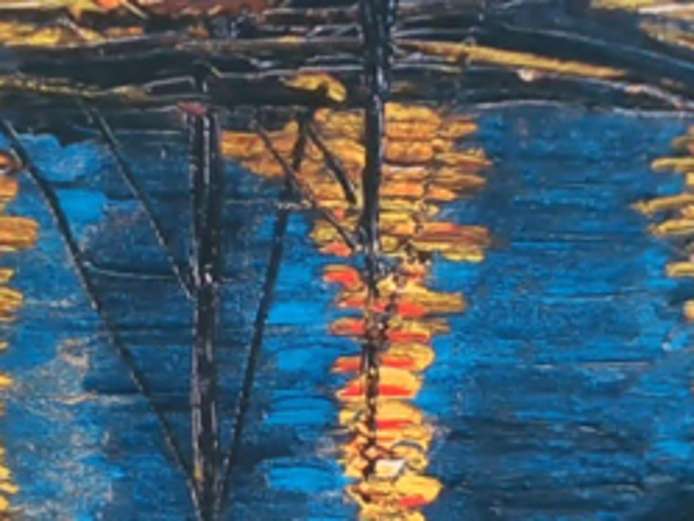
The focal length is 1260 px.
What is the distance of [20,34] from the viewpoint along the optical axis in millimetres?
393

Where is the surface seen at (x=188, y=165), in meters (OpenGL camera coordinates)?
(-0.049, 0.029, -0.394)

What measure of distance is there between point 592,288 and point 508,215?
3.5 cm

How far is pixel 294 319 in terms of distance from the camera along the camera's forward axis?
1.297 ft

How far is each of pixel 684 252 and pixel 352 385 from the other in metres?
0.111

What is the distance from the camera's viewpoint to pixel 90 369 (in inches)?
15.65

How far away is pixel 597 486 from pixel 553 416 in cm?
2.7

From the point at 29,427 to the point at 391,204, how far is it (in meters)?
0.136

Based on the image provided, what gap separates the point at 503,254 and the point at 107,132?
0.422 ft

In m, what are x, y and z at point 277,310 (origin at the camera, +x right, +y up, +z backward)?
(-0.022, -0.016, -0.395)

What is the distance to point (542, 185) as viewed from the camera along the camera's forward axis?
1.289 feet

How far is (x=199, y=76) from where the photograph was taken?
1.287ft

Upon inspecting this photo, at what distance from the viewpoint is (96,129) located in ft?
1.293

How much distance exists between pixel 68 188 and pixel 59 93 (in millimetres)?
29

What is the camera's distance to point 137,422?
39.8 cm

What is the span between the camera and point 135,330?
39.7 cm

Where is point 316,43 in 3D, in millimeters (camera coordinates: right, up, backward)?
(-9, 66, -391)

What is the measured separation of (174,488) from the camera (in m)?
0.399
